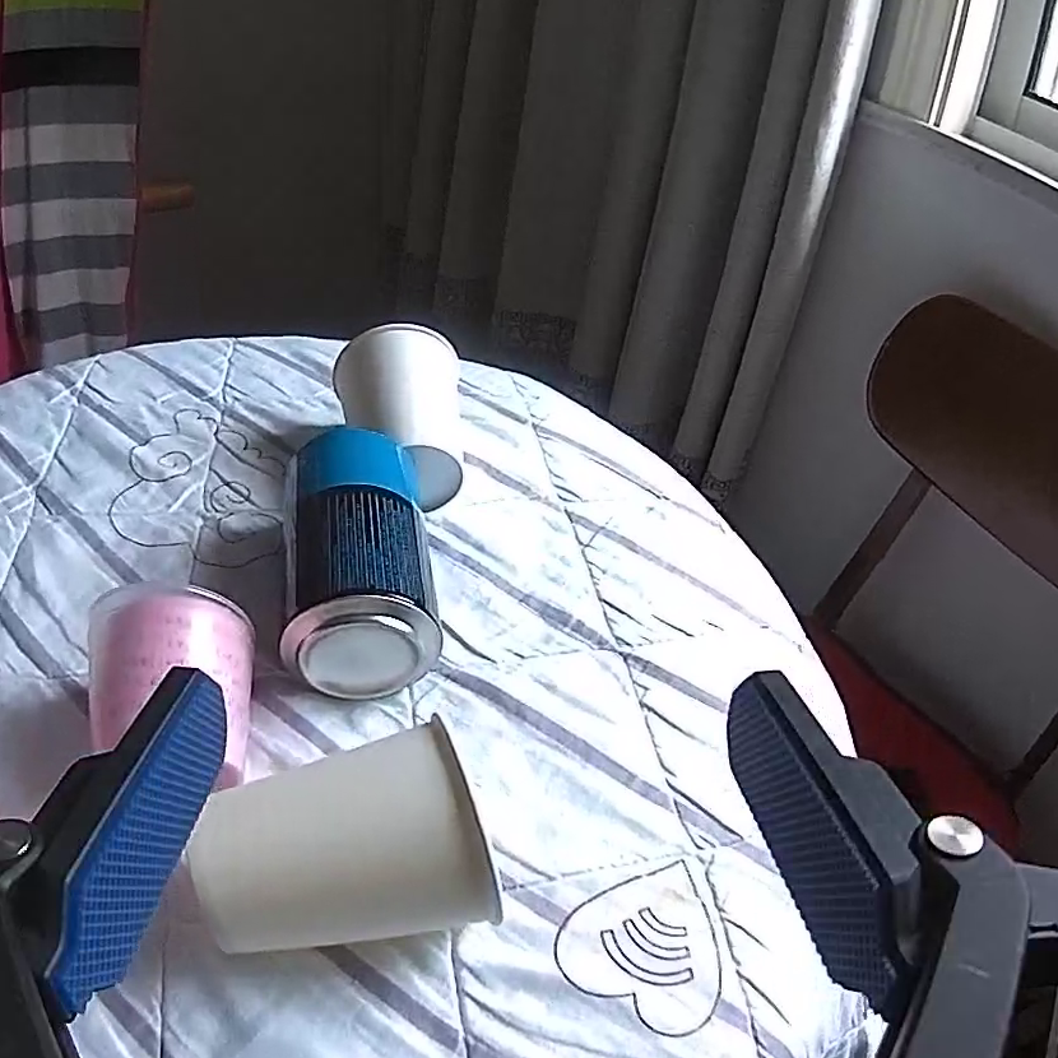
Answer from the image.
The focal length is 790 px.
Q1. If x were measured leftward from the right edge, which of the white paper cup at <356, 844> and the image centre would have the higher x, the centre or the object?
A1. The object.

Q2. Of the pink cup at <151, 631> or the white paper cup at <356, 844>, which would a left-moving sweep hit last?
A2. The pink cup.

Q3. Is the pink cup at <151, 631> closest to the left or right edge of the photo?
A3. Left.

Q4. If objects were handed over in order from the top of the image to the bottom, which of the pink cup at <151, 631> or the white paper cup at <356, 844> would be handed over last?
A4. The white paper cup.

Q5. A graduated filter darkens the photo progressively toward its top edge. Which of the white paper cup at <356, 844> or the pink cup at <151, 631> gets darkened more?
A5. The pink cup.

